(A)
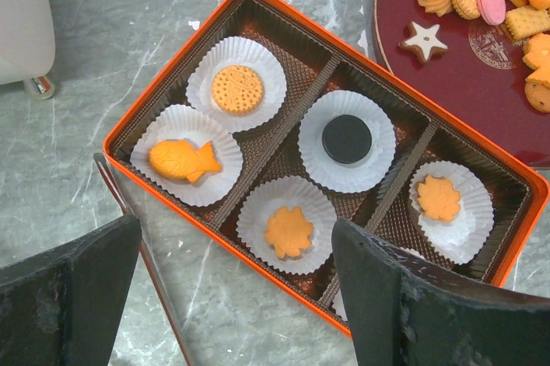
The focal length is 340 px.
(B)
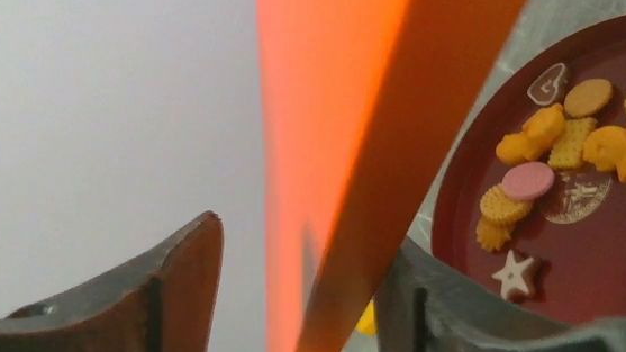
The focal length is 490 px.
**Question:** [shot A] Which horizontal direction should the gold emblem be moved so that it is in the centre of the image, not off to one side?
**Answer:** left

